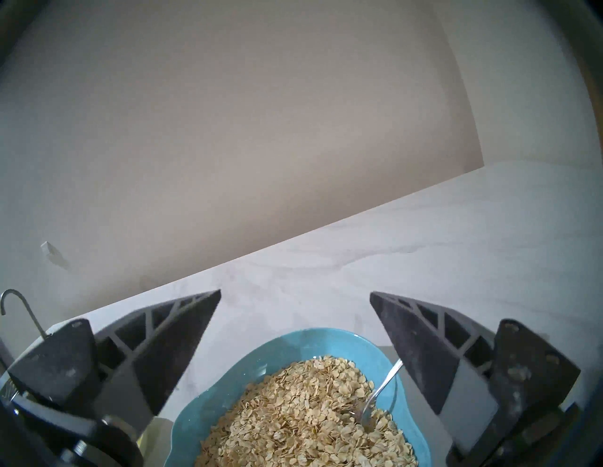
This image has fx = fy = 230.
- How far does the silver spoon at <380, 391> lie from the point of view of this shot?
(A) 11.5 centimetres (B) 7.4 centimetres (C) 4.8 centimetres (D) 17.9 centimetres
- (D)
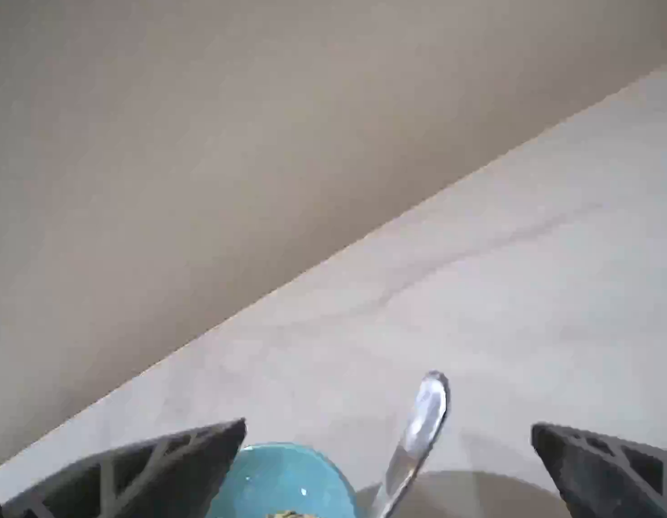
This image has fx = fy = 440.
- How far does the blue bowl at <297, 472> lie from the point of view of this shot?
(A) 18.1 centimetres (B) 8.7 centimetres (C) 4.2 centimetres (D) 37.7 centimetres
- (A)
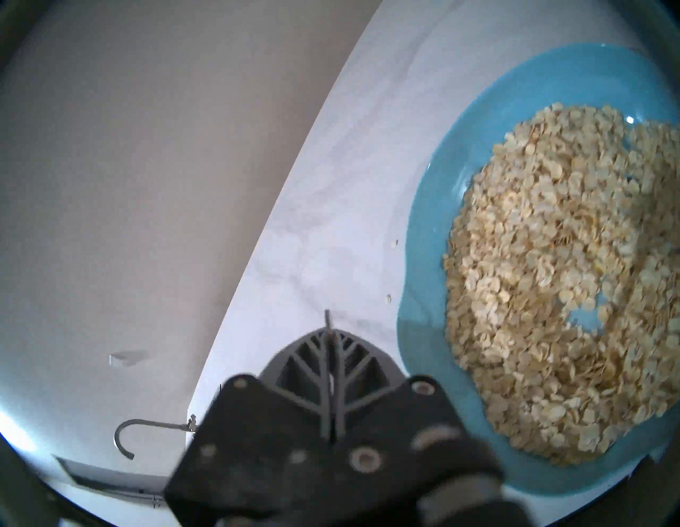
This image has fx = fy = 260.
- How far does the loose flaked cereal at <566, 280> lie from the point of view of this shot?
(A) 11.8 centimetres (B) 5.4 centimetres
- (A)
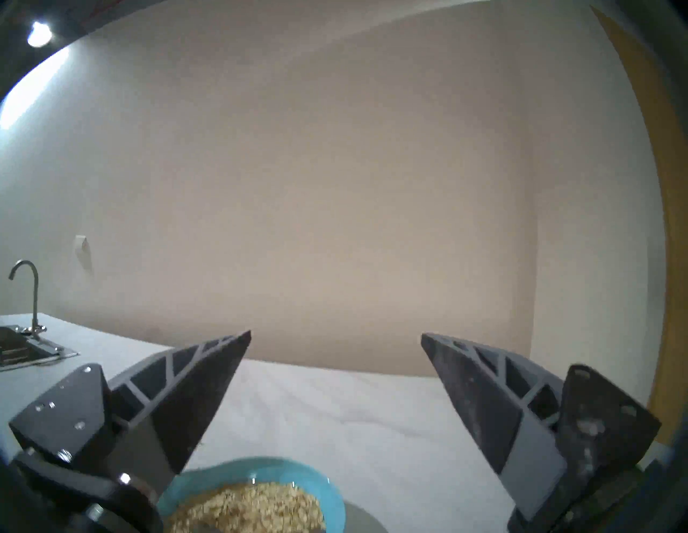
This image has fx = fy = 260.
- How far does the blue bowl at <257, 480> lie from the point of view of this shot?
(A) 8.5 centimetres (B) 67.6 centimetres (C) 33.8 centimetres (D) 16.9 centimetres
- (C)
